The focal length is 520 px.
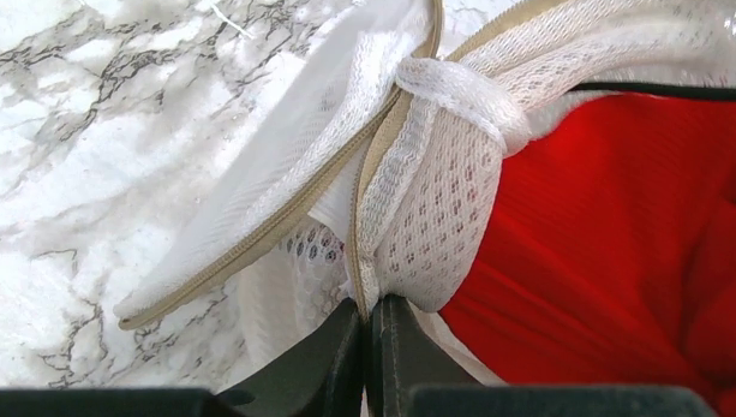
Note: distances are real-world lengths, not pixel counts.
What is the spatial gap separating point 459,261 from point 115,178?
0.629 ft

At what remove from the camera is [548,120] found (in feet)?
0.440

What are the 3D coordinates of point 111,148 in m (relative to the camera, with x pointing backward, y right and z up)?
(-0.253, -0.121, 0.028)

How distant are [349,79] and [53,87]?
18.7 centimetres

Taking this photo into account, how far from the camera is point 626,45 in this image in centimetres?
12.9

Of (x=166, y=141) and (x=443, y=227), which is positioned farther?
(x=166, y=141)

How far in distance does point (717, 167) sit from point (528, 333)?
65 mm

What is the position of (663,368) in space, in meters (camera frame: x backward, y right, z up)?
(-0.112, 0.067, -0.036)

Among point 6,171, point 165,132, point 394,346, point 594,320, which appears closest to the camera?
point 394,346

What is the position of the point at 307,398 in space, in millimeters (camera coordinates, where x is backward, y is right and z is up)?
(-71, -8, -26)

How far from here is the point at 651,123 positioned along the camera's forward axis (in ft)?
0.439

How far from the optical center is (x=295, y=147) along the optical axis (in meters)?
0.132

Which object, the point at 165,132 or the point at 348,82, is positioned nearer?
the point at 348,82

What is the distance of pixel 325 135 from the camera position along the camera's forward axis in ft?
0.420

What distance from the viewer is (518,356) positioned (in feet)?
0.415

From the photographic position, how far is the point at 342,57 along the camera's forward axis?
0.131 metres

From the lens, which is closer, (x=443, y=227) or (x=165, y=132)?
(x=443, y=227)

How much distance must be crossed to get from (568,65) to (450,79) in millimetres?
33

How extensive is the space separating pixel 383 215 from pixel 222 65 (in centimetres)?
19.0

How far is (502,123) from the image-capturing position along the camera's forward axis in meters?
0.119

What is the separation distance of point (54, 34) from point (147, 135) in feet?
0.196

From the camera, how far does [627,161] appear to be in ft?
0.439

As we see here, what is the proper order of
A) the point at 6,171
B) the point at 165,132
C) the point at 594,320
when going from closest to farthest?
the point at 594,320, the point at 6,171, the point at 165,132
